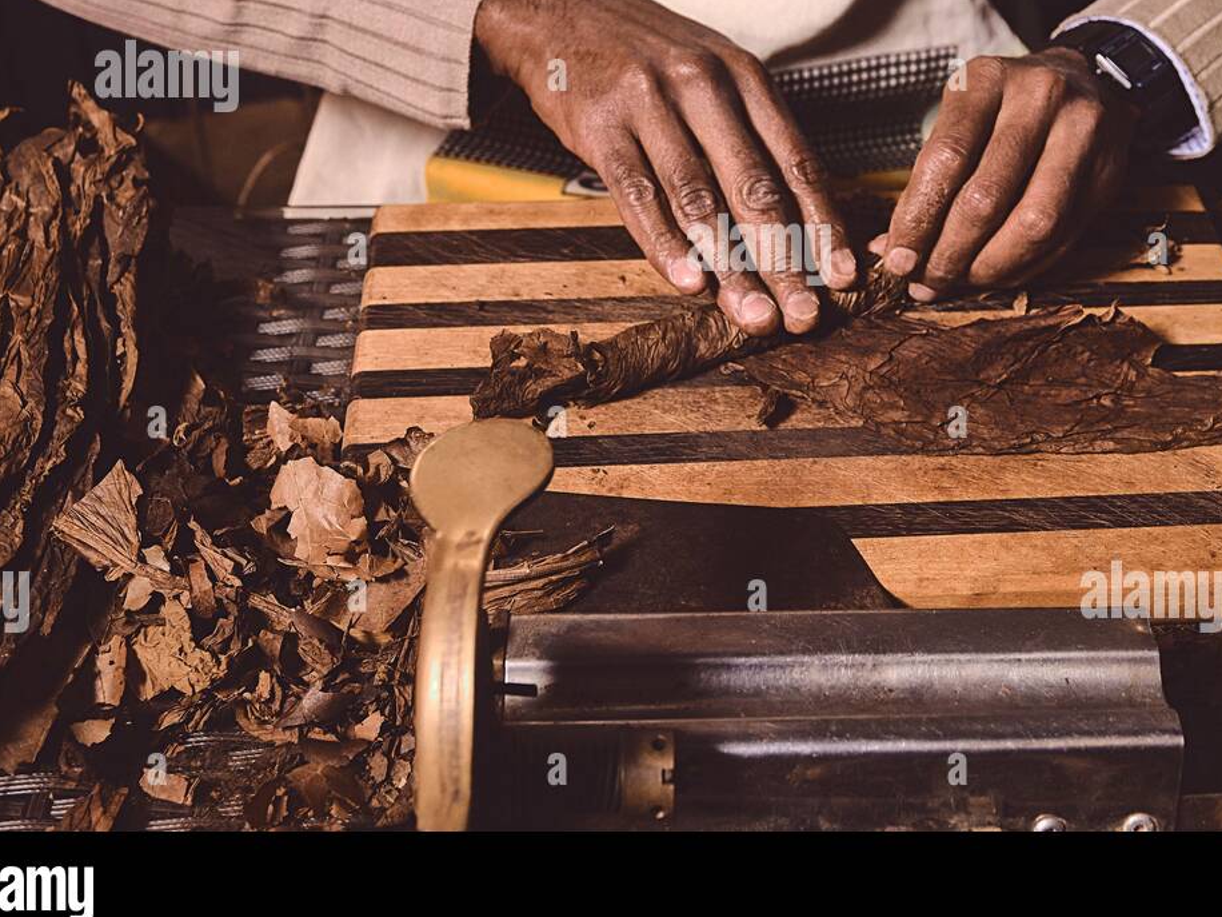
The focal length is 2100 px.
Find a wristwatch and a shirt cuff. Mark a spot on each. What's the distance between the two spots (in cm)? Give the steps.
Wristwatch: pixel (1135, 76), depth ~ 93.3 cm
Shirt cuff: pixel (1187, 84), depth ~ 93.4 cm
Offset across the image ~ 2.4 cm
Depth offset = 93.4 - 93.3 = 0.1 cm
Straight-line distance = sqrt(offset across the image**2 + depth offset**2) = sqrt(2.4**2 + 0.1**2) = 2.4 cm
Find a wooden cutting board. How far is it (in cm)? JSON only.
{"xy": [858, 465], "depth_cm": 77.6}
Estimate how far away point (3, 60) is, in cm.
125.1
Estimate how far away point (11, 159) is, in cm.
83.9
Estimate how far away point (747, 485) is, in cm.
76.5
